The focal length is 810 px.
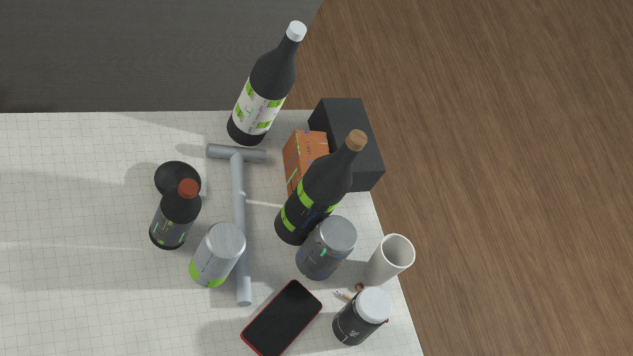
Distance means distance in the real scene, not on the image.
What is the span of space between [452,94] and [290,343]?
1.73 meters

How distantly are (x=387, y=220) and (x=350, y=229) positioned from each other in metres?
1.14

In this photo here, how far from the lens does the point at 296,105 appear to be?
8.574 ft

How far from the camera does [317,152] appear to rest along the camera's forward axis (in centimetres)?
149.9

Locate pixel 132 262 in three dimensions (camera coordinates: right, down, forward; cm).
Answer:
(-30.3, 13.9, 133.8)

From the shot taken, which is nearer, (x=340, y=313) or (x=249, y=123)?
(x=340, y=313)

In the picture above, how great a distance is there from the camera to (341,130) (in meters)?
1.54

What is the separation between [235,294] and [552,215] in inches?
66.36

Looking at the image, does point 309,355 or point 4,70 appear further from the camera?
point 4,70

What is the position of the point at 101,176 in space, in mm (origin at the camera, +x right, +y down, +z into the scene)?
(-371, -3, 1400)

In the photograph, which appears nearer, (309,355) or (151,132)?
(309,355)

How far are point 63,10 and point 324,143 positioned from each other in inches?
22.59

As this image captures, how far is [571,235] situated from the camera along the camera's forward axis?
2.75 metres

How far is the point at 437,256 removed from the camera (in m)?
2.50

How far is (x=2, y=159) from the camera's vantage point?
4.428 ft

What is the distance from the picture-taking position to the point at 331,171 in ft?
4.26

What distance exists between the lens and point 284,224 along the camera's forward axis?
143.5cm
